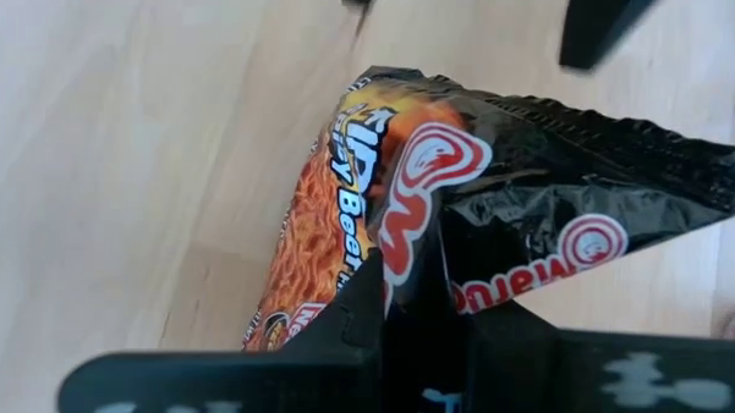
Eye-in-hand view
Point [575, 194] sits 6.2cm from the camera.
From where the picture was taken, point [115, 307] is about 13.3cm away.
The dark Maruchan noodle packet near [456, 194] lies at roughly 6.9cm from the camera.
Of point [494, 319] and point [345, 159], the one farther from the camera is point [345, 159].
The range from the camera to point [225, 80] is 15.6cm.
The z-distance from the camera to point [466, 285] is 6.6cm.
The actual distance between point [580, 255] and the dark Maruchan noodle packet near [456, 194] is close to 2.1cm.
Point [580, 255] lies at roughly 6.2cm from the camera.
